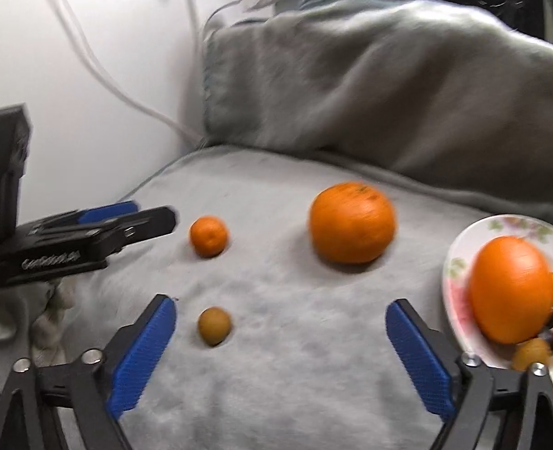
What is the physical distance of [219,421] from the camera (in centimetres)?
13.8

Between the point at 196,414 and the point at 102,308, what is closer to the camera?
the point at 196,414

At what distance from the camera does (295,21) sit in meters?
0.252

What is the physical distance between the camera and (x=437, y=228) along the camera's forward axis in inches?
9.34

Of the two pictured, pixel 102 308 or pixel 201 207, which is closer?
pixel 102 308

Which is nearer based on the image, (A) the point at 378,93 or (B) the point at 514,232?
(B) the point at 514,232

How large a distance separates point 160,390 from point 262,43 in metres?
0.389

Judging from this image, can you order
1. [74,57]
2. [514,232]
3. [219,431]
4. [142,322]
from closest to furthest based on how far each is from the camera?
[142,322], [219,431], [514,232], [74,57]

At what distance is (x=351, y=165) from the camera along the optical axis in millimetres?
337

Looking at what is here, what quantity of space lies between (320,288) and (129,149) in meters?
0.341

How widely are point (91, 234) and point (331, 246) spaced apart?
16.4cm

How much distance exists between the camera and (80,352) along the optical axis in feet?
0.587

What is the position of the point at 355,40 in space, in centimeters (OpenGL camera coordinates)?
(8.0, 18.9, -23.1)

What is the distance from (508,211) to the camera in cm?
23.2

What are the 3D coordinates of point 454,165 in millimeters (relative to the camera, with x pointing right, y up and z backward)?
(193, 64, -253)

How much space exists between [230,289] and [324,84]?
241mm

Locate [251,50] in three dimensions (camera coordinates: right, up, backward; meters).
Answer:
(-0.035, 0.239, -0.329)

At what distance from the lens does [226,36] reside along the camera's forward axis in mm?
340

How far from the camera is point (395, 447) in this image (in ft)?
0.356

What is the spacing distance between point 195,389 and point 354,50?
0.330 metres

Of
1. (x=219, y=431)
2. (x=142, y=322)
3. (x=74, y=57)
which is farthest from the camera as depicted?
(x=74, y=57)

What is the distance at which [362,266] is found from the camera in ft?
0.725

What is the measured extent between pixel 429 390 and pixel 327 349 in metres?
0.111
